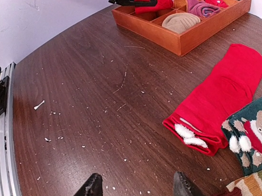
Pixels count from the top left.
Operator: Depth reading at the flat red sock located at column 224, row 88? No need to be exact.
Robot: 22 centimeters
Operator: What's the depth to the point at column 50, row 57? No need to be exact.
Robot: 46 centimeters
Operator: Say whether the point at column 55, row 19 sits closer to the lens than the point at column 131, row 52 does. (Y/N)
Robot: N
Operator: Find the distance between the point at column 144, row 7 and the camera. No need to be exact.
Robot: 34 centimeters
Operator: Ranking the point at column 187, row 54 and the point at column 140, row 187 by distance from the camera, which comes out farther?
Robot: The point at column 187, row 54
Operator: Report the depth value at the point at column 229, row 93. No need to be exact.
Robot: 21 centimeters
